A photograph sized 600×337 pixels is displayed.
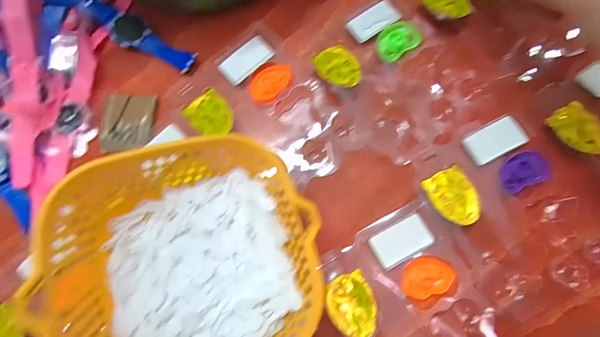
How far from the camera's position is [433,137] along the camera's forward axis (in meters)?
0.312

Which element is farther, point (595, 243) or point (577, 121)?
point (577, 121)

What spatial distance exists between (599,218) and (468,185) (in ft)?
0.410

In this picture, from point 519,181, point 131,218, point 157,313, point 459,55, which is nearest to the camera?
point 157,313

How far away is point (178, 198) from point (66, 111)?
0.577ft

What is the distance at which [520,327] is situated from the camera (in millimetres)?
269

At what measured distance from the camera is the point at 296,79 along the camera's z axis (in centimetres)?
33.6

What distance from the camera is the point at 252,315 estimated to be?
8.81 inches

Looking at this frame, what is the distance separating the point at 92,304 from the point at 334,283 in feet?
0.574

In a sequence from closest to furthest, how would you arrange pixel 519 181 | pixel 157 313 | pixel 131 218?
1. pixel 157 313
2. pixel 131 218
3. pixel 519 181

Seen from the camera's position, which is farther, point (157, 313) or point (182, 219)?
point (182, 219)

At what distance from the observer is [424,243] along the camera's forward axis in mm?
286

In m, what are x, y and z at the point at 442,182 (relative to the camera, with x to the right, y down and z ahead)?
(0.132, 0.013, 0.289)

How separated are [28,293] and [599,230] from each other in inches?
16.89

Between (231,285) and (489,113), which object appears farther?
(489,113)

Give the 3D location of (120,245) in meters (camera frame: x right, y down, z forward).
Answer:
(-0.133, 0.057, 0.241)

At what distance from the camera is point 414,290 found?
0.910 feet

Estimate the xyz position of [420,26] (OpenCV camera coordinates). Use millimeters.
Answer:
(128, -151, 337)

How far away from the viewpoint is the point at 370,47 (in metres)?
0.343

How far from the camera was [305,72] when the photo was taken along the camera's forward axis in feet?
1.115

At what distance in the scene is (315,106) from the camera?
32.9 centimetres

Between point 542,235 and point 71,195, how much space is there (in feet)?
1.254

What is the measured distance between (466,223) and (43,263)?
0.307 meters
